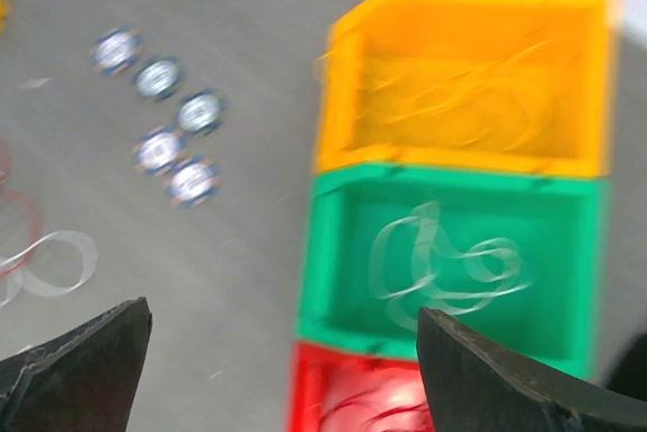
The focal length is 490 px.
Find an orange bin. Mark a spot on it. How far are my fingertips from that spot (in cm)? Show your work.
Where the fingertips would meet: at (280, 315), depth ≈ 14.9 cm
Orange bin: at (468, 71), depth ≈ 37.9 cm
Ahead = object depth - fingertip depth = 37.9 - 14.9 = 23.0 cm
Right of the fingertips ≈ 14.2 cm
Down from the fingertips ≈ -16.4 cm
Straight-line distance = sqrt(ahead^2 + right^2 + down^2) = sqrt(23.0^2 + 14.2^2 + (-16.4)^2) = 31.6 cm
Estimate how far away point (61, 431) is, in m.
0.09
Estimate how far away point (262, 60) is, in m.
0.41
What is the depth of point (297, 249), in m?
0.39
